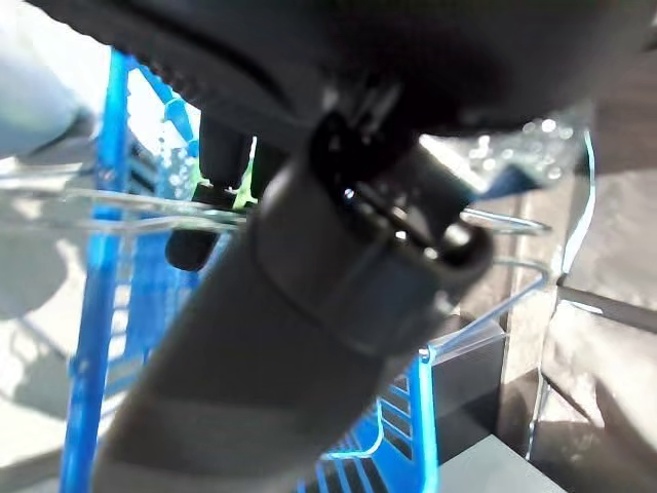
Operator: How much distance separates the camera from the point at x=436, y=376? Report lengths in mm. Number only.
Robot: 624
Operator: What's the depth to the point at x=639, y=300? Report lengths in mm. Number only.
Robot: 623
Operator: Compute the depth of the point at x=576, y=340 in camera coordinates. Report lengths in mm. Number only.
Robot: 755
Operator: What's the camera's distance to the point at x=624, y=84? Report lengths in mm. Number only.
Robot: 558
